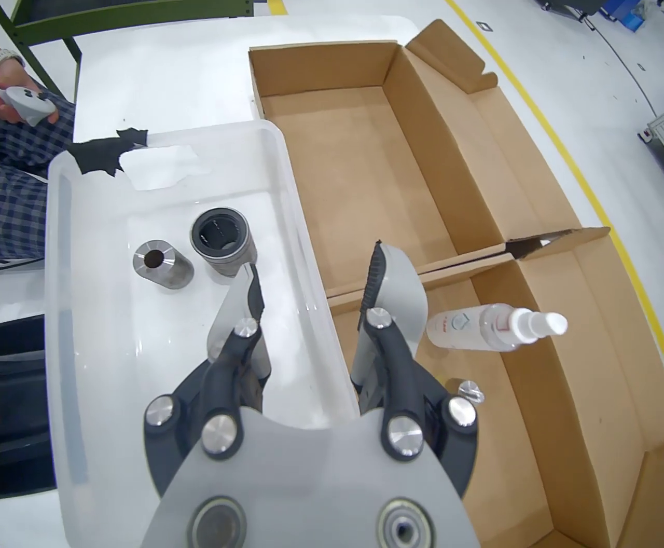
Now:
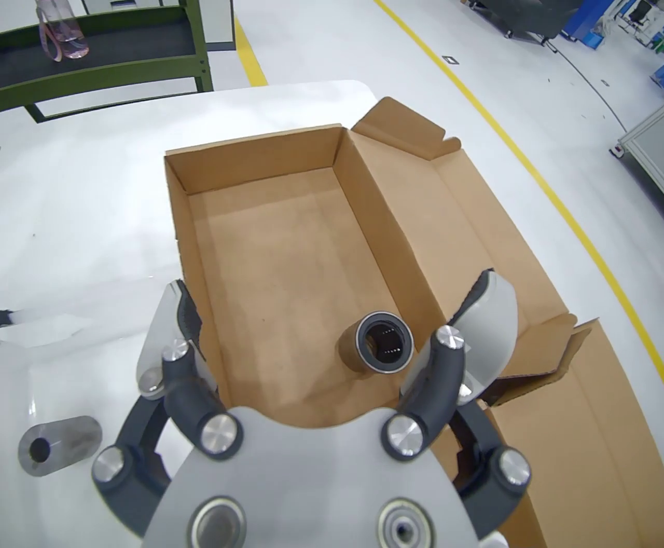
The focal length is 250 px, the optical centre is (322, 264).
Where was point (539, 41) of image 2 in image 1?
[577, 17]
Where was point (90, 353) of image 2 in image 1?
[182, 210]
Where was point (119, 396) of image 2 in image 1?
hidden
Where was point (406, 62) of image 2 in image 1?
hidden
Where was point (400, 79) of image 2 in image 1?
hidden
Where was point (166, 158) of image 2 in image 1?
[250, 53]
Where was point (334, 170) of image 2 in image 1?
[384, 89]
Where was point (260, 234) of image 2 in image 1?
[321, 134]
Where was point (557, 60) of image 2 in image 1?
[594, 39]
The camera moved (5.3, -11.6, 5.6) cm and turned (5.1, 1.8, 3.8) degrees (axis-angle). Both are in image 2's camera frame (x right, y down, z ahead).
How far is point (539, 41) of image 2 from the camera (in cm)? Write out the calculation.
Same point in image 1: (577, 17)
Lens distortion: too large to triangulate
Depth by eye ≈ 257.3 cm
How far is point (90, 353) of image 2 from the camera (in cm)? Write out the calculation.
Same point in image 1: (182, 210)
Lens distortion: too large to triangulate
Depth by eye ≈ 23.9 cm
